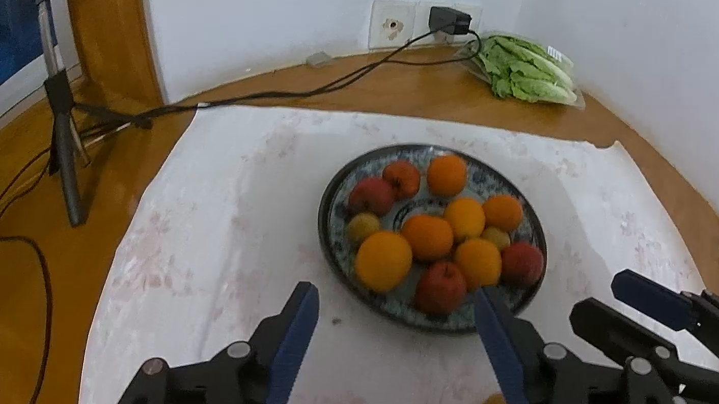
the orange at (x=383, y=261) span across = 0.03 m
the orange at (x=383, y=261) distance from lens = 0.18 m
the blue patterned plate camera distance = 0.27 m
